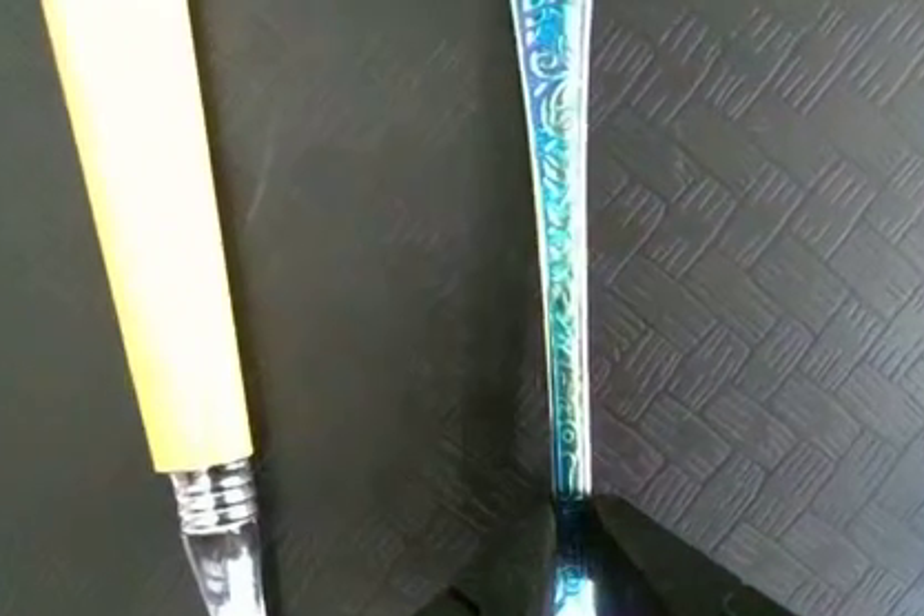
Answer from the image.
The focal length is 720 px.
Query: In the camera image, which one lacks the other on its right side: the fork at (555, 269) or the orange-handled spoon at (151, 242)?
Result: the fork
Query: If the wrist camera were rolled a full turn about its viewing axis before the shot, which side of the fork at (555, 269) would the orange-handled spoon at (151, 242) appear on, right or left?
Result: left
